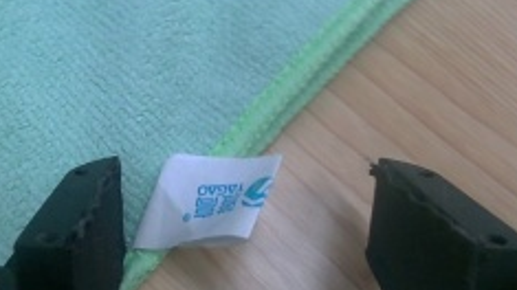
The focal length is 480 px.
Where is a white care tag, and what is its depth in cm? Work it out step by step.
Location: (212, 190)
Endpoints: (150, 201), (265, 201)
Size in the image = 265 - 150 = 115 px
Actual size ≈ 2.2 cm
Depth = focal length * actual size / size in the image = 480 * 2.2 / 115 = 9.2 cm
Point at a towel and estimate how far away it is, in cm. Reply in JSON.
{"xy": [14, 40], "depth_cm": 11.6}
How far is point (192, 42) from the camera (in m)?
0.13
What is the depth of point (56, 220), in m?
0.07
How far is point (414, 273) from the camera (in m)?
0.08
